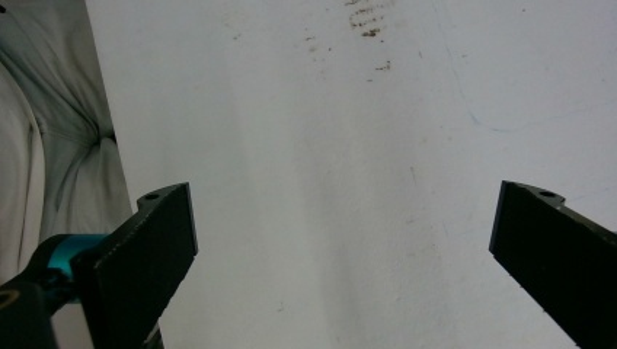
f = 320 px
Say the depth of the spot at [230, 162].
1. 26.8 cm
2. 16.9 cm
1
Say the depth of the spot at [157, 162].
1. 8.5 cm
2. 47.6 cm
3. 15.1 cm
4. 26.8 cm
4
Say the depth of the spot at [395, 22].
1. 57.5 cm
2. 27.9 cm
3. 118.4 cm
2
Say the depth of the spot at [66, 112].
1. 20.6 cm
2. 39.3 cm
2
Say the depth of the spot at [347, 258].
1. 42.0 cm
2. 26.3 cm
2
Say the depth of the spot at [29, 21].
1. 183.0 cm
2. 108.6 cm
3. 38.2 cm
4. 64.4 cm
3
